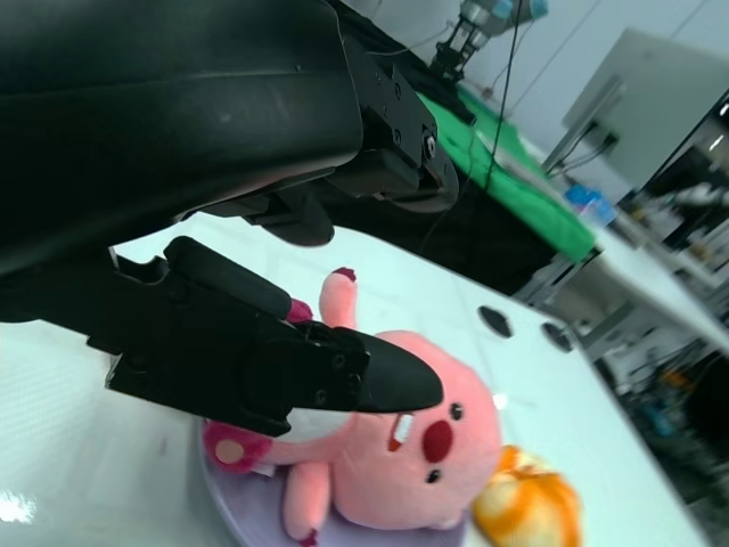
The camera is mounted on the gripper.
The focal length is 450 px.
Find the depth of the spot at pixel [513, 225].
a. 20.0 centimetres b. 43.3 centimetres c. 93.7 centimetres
c.
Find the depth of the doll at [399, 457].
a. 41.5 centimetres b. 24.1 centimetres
b.
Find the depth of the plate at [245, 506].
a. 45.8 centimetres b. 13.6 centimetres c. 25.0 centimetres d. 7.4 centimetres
c.
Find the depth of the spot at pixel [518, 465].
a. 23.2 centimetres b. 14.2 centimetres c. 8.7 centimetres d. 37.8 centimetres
d.
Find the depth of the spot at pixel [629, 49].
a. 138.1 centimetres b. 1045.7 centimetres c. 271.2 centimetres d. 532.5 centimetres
a.
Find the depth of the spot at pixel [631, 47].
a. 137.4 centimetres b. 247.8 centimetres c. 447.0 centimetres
a.
